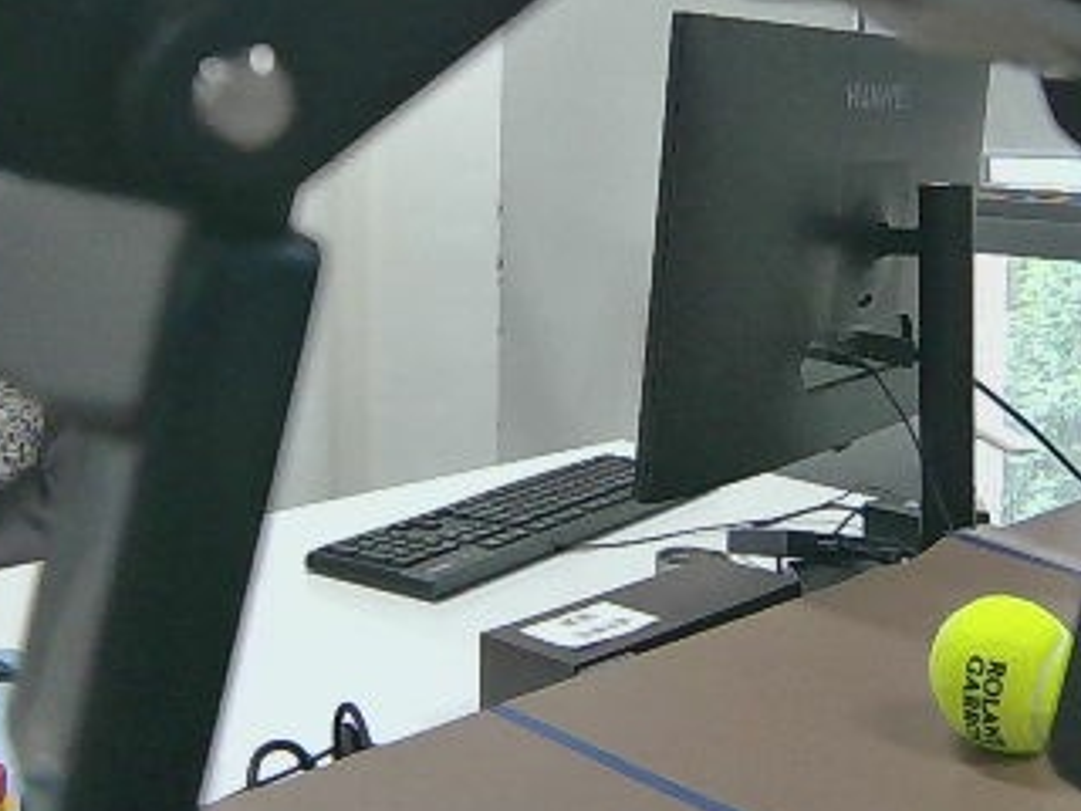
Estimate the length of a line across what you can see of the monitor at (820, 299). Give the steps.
Physical span ≈ 32.0 cm
Opposite edges: (807, 462), (842, 31)
Apparent span = √((842 - 807)² + (462 - 31)²) = 432 px
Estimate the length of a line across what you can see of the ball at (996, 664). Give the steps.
Physical span ≈ 6.5 cm
Opposite edges: (977, 744), (1013, 599)
Apparent span = √((1013 - 977)² + (744 - 599)²) = 149 px
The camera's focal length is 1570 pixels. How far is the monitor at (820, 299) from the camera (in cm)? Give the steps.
Depth = focal length · physical span / apparent span = 1570 · 32.0 / 432 = 116.3 cm
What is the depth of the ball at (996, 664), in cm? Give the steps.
Depth = focal length · physical span / apparent span = 1570 · 6.5 / 149 = 68.5 cm
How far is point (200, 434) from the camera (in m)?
0.088
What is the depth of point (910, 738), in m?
0.724
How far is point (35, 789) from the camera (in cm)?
9.2
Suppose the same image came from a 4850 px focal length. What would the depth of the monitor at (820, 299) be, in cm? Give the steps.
Depth = focal length · physical span / apparent span = 4850 · 32.0 / 432 = 359.3 cm
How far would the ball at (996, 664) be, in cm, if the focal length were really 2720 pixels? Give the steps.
Depth = focal length · physical span / apparent span = 2720 · 6.5 / 149 = 118.7 cm
